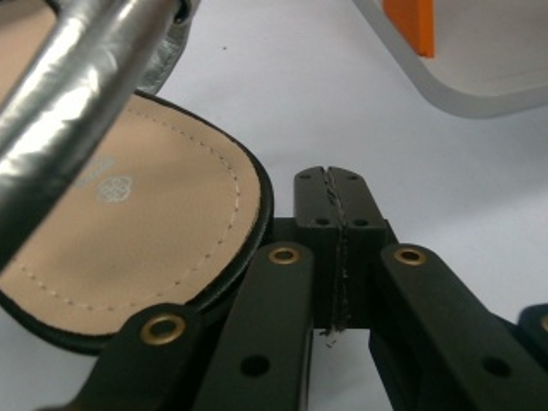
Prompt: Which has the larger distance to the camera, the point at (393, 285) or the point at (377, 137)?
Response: That's the point at (377, 137).

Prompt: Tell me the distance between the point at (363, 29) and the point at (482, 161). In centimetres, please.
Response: Roughly 9.5 centimetres in a straight line.

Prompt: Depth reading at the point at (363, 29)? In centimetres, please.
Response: Estimated at 18.9 centimetres.

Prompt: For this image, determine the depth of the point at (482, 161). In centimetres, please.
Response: 14.0 centimetres, roughly.

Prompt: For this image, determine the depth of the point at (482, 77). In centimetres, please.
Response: Looks like 15.1 centimetres.

